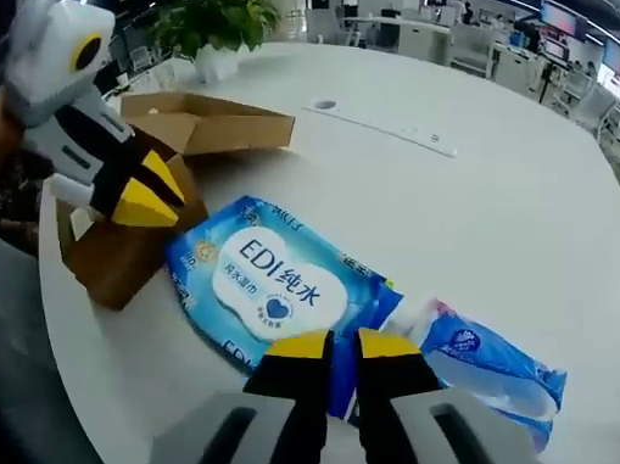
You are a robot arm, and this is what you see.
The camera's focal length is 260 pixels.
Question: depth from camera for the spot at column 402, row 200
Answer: 27.0cm

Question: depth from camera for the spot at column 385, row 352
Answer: 8.4cm

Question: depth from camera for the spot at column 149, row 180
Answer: 16.7cm

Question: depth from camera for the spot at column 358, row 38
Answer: 262.9cm

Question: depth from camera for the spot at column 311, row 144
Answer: 35.6cm

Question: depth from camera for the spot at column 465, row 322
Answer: 13.3cm

